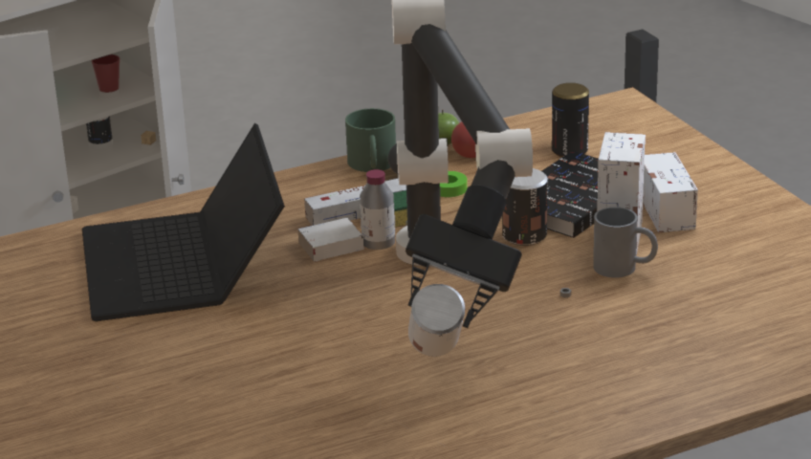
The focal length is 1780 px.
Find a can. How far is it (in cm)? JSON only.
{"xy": [570, 119], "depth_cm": 314.7}
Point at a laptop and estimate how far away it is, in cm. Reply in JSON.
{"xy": [185, 245], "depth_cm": 292.0}
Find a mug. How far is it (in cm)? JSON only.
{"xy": [369, 139], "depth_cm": 312.0}
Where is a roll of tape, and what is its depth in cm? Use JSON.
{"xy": [454, 185], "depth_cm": 306.8}
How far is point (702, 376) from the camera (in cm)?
255.5
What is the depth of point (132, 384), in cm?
258.2
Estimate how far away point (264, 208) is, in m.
2.761
